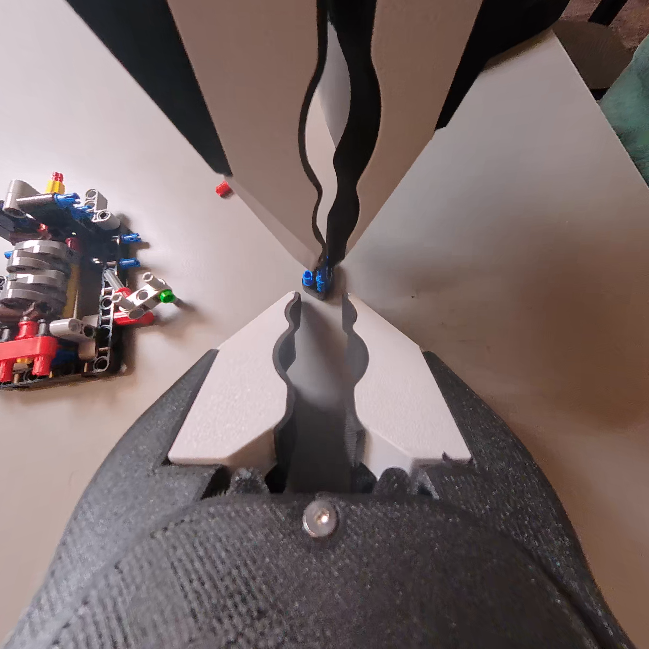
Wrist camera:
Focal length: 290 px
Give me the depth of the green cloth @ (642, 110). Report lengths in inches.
7 in.
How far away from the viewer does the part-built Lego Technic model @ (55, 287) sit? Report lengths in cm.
13 cm.
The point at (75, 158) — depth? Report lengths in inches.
7 in.
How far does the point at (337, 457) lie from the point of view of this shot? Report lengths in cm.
14 cm.
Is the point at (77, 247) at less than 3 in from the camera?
No.
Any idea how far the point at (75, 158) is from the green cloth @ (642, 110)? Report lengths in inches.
14 in.
